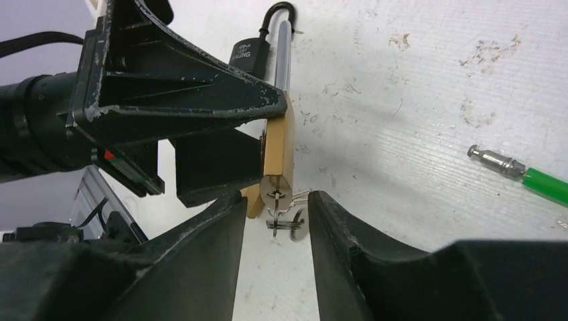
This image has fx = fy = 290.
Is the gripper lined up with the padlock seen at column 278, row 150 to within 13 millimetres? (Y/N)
N

